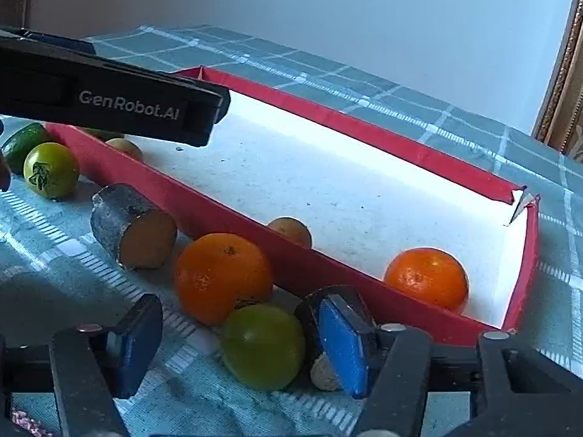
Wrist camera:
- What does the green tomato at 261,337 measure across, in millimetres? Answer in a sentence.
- A gripper closing on the green tomato at 261,337 needs an opening of about 32 mm.
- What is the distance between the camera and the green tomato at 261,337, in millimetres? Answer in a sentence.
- The z-distance from the camera to the green tomato at 261,337 is 171 mm.
